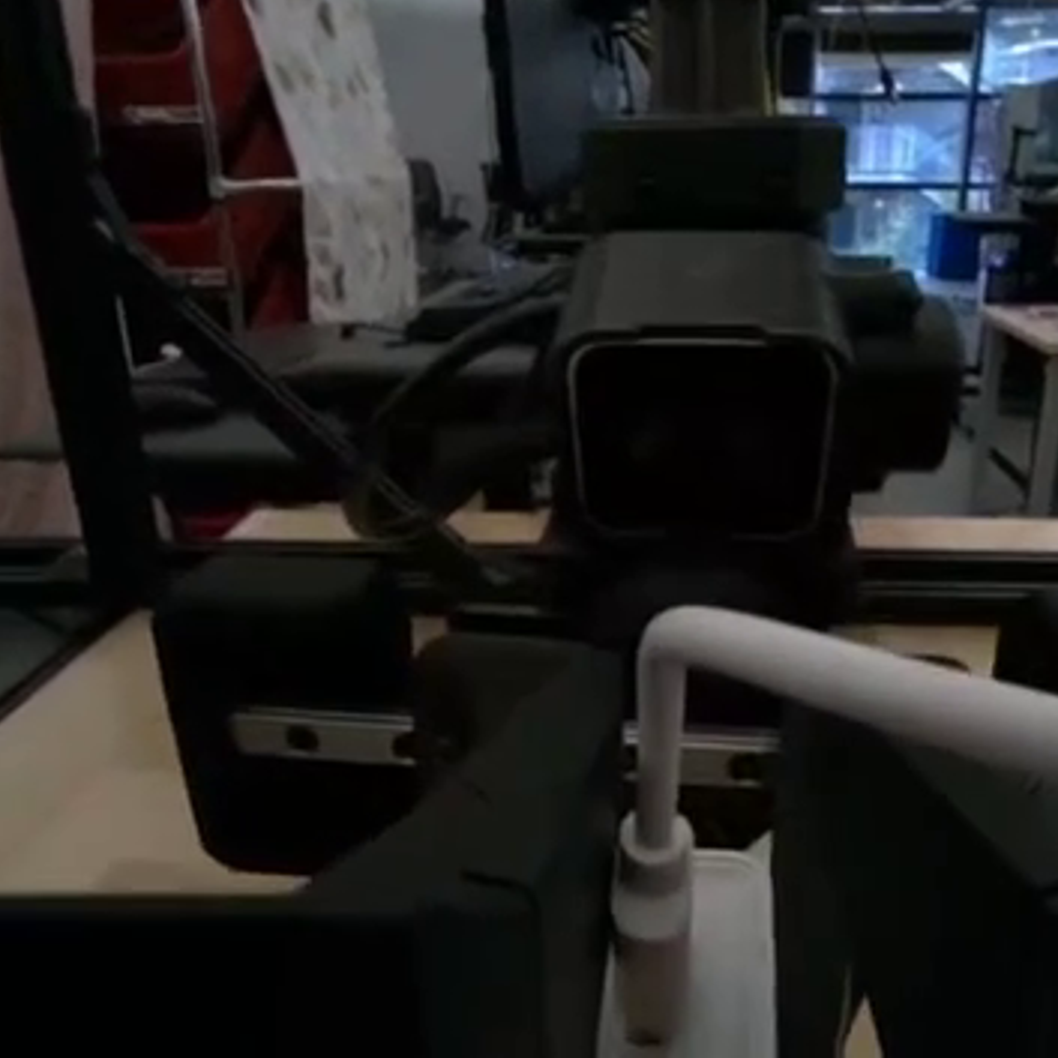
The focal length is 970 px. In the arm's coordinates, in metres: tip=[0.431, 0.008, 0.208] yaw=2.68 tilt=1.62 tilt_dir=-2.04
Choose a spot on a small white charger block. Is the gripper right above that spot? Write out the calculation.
Small white charger block: at (735, 984)
Spot straight below the gripper: (707, 896)
Error right in the image ≈ 0.002 m
Error up in the image ≈ -0.009 m
Image right, in the arm's axes = (cos(yaw), sin(yaw)) = (cos(2.68), sin(2.68)) = (-0.895, 0.445)
Image up, in the arm's axes = (-sin(yaw), cos(yaw)) = (-0.445, -0.895)
Move = error right × image right + error up × image up = 0.002 × (-0.895, 0.445) + (-0.009) × (-0.445, -0.895) = (0.002, 0.009) m
Goal = tip + move = (0.431, 0.008) + (0.002, 0.009) = (0.433, 0.017) m
Length of the move = √(0.002² + 0.009²) = 0.009 m
Lined up (within 0.02 m)? 0.009 < 0.02, so yes
